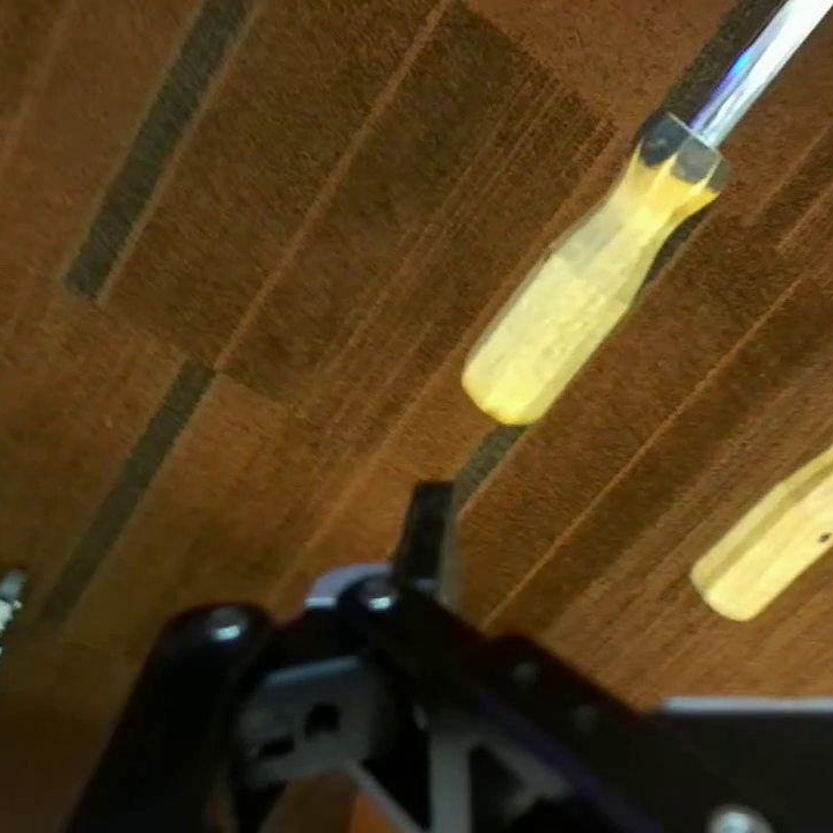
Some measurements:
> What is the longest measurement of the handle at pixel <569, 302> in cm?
11.9 centimetres.
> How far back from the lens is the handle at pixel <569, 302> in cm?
30.0 centimetres.
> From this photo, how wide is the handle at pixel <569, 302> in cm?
3.5 centimetres.
